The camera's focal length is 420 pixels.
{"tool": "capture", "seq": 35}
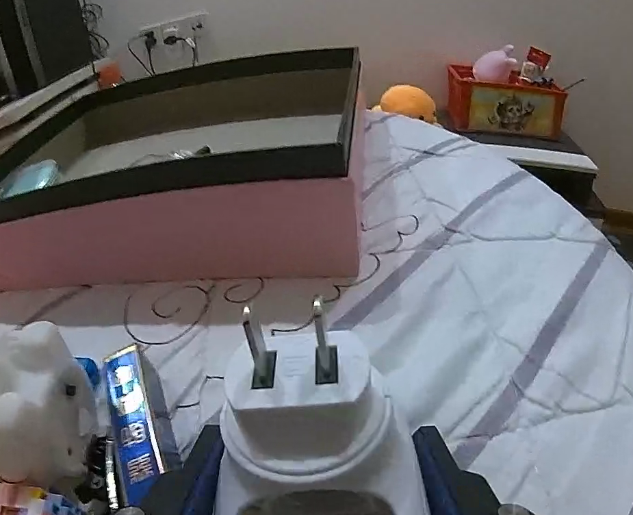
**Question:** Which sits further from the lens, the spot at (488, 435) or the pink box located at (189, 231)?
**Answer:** pink box located at (189, 231)

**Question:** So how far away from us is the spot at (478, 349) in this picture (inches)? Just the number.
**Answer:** 5.4

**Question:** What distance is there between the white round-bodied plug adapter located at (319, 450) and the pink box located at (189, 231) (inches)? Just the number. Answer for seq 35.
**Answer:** 4.9

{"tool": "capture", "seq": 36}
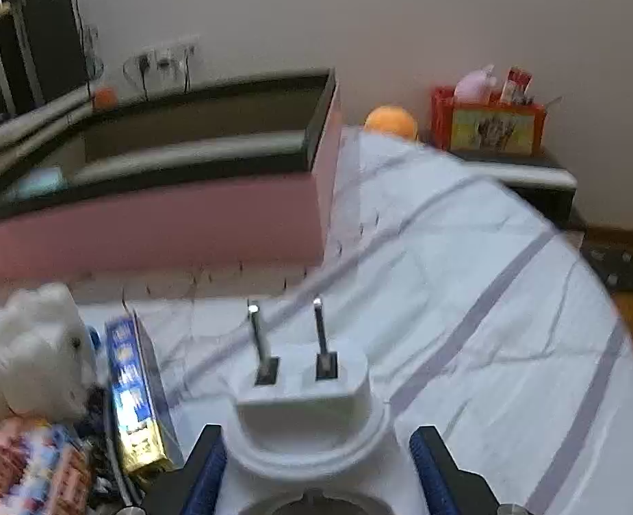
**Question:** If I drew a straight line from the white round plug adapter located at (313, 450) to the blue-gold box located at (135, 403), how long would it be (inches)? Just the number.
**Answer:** 3.1

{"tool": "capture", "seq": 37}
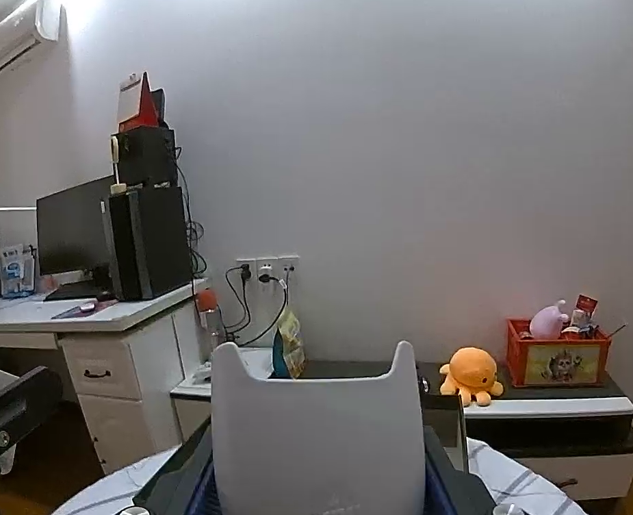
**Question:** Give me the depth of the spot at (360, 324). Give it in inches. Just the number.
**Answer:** 58.3

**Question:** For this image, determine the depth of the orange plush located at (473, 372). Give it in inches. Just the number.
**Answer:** 43.5

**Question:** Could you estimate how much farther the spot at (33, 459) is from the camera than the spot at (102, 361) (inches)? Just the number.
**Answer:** 15.2

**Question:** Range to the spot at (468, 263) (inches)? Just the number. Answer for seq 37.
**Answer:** 53.5

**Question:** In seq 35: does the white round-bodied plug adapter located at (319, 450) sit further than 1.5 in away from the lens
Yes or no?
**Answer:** Yes.

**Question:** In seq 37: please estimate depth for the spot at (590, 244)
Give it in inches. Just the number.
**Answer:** 48.8

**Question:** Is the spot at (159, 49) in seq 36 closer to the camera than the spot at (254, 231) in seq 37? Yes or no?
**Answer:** Yes.

